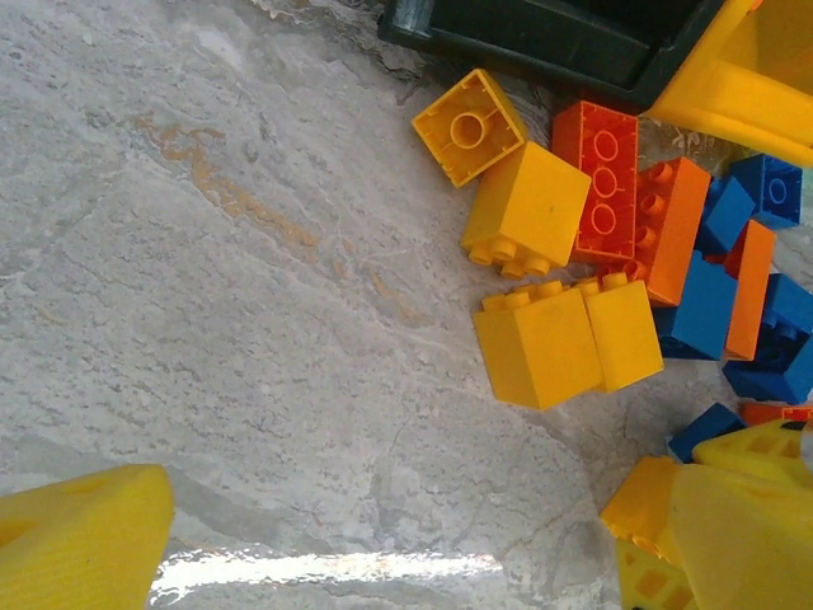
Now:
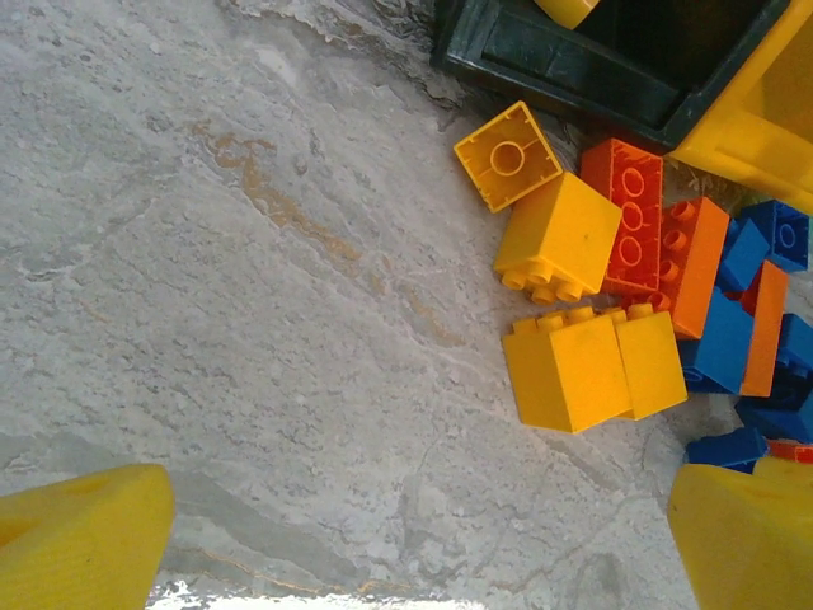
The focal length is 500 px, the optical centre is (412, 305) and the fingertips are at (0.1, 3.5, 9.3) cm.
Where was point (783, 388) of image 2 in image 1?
[770, 350]
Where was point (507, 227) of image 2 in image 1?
[474, 201]
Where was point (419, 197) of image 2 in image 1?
[380, 176]
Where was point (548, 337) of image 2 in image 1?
[512, 315]
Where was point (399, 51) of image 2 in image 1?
[351, 22]
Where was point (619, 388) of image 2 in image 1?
[590, 361]
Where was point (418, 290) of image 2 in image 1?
[382, 272]
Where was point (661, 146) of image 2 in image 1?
[634, 106]
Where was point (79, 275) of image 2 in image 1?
[30, 280]
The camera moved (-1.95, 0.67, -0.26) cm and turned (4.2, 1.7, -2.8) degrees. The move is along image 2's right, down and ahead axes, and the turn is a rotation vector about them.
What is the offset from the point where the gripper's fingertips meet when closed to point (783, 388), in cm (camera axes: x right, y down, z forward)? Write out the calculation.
In image 1: (770, 350)
Lens distortion: small
Corrected for the turn = (770, 350) rotated by (-4.2, -1.7, 2.8) degrees = (748, 403)
Disparity in x = 748 - 783 = -35 px
Pixels from centre = 748 - 412 = 336 px
Depth = (focal length * move right - pixels from centre * move ahead) / disparity = (500 * (-1.95) - 336 * (-0.26)) / (-35) = (-975 - (-87.36)) / (-35) = -887.64 / (-35) = 25.4 cm
Right of the camera: about 19.1 cm
Down from the camera: about 4.3 cm
Offset = (right, down, depth) - fingertips = (19.1, 4.3, 25.4) - (0.1, 3.5, 9.3) = (19.0, 0.8, 16.1) cm
Between the fingers? no
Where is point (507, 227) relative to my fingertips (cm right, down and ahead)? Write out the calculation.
In image 1: (474, 201)
Lens distortion: small
Corrected for the turn = (474, 201) rotated by (-4.2, -1.7, 2.8) degrees = (462, 242)
Disparity in x = 462 - 507 = -45 px
Pixels from centre = 462 - 412 = 50 px
Depth = (focal length * move right - pixels from centre * move ahead) / disparity = (500 * (-1.95) - 50 * (-0.26)) / (-45) = (-975 - (-13)) / (-45) = -962 / (-45) = 21.4 cm
Right of the camera = (x - centre x) * depth / focal length = (507 - 412) * 21.4 / 500 = 4.1 cm
Down from the camera = (y - centre y) * depth / focal length = (227 - 305) * 21.4 / 500 = -3.3 cm
Offset = (right, down, depth) - fingertips = (4.1, -3.3, 21.4) - (0.1, 3.5, 9.3) = (4.0, -6.8, 12.1) cm
Between the fingers? no
